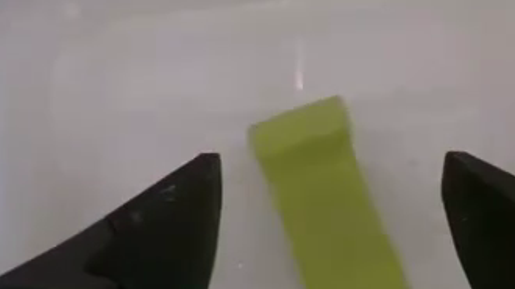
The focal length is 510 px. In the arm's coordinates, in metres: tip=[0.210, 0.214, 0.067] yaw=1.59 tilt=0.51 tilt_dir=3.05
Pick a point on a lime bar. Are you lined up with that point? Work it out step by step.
Lime bar: at (325, 219)
Going straight down, the gripper lands at: (306, 180)
Offset right in the picture ≈ 0.007 m
Offset up in the picture ≈ -0.012 m
Picture right, in the arm's axes = (cos(yaw), sin(yaw)) = (cos(1.59), sin(1.59)) = (-0.019, 1.000)
Picture up, in the arm's axes = (-sin(yaw), cos(yaw)) = (-1.000, -0.019)
Move = offset right · picture right + offset up · picture up = 0.007 · (-0.019, 1.000) + (-0.012) · (-1.000, -0.019) = (0.012, 0.007) m
Target = tip + move = (0.210, 0.214) + (0.012, 0.007) = (0.222, 0.221) m
Length of the move = √(0.012² + 0.007²) = 0.014 m
Lined up (within 0.02 m)? 0.014 < 0.02, so yes
